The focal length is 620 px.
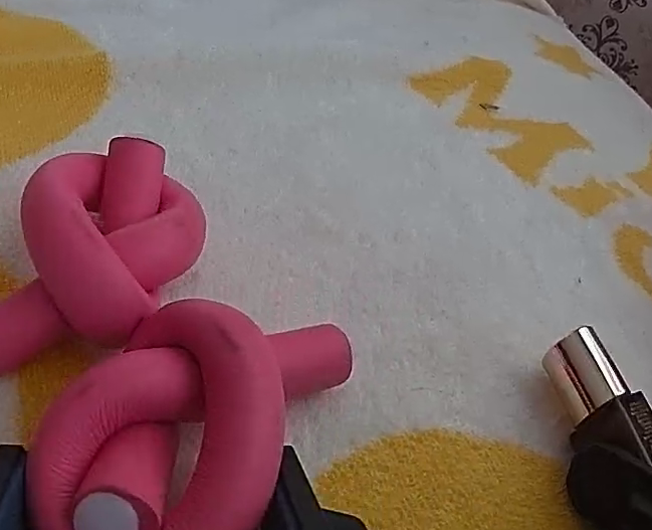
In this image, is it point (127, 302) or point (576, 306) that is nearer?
point (127, 302)

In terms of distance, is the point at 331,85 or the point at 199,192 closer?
the point at 199,192

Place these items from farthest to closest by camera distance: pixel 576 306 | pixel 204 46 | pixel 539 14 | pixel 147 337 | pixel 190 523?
pixel 539 14 > pixel 204 46 > pixel 576 306 > pixel 147 337 > pixel 190 523

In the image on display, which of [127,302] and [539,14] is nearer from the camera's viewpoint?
[127,302]

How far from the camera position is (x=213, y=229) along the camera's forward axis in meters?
0.178

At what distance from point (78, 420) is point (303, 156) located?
0.444ft

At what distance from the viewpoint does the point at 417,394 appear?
0.519 feet

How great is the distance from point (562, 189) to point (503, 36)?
0.150 m

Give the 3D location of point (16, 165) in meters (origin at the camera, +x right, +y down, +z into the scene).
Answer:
(-0.096, -0.033, 0.175)

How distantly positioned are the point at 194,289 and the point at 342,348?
4.4cm

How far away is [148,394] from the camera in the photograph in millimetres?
109

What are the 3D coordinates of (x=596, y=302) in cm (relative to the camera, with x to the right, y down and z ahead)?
(9.8, 1.2, 20.7)

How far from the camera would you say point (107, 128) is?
19.8 cm

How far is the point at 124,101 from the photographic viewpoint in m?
0.211

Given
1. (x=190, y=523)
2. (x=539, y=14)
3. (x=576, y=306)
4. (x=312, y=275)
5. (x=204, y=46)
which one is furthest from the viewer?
(x=539, y=14)

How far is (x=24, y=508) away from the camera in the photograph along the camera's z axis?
3.73 inches

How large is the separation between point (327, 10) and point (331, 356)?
0.229 m

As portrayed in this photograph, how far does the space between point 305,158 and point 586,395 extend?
120 millimetres

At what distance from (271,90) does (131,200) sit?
4.34 inches

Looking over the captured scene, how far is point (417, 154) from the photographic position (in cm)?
23.4

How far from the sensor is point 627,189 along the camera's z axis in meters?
0.272

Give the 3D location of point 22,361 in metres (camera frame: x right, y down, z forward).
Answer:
(-0.068, 0.022, 0.126)

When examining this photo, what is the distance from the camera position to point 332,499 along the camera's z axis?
0.433 ft
